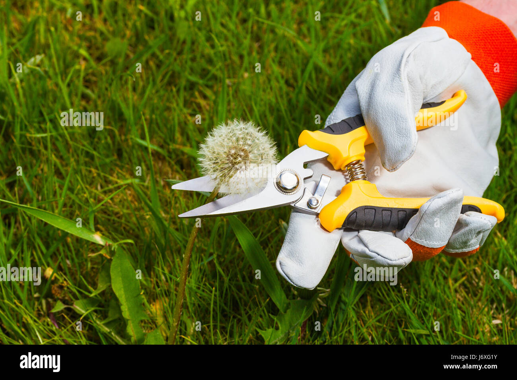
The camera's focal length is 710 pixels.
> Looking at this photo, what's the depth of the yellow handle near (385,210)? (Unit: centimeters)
Its depth is about 41.2 cm.
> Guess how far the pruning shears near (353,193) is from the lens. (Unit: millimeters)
About 409 mm from the camera.
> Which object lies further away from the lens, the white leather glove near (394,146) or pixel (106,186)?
Pixel (106,186) is the farther one.
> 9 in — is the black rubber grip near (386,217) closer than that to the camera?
no
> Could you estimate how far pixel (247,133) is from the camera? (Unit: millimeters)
Around 399 mm.
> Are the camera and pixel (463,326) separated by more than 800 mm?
no
